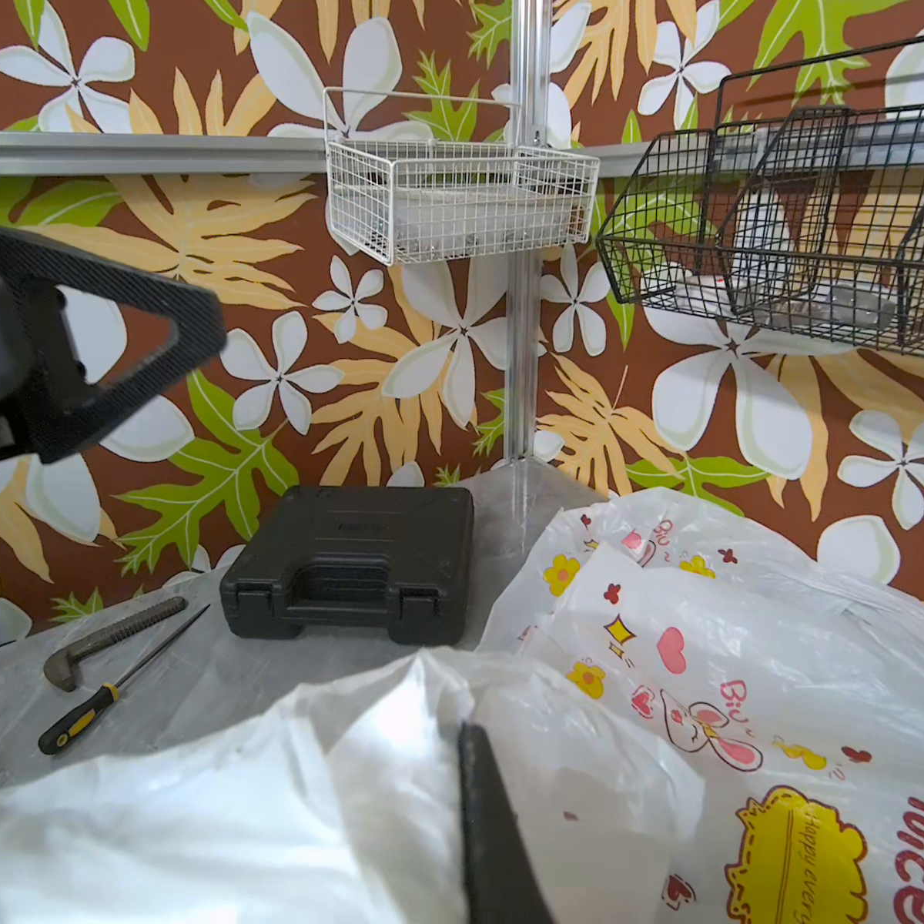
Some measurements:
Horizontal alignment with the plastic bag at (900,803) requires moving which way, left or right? right
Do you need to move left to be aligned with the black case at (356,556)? yep
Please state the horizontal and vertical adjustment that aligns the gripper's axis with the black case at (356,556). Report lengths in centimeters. 9.8 centimeters left; 21.8 centimeters down
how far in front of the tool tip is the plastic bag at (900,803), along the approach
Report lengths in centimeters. 13.3 centimeters
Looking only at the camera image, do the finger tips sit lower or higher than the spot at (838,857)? higher
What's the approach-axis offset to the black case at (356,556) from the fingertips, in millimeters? 354 millimeters
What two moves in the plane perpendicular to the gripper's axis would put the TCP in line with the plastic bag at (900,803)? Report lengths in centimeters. 26.8 centimeters right; 22.4 centimeters down
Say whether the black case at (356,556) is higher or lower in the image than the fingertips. higher
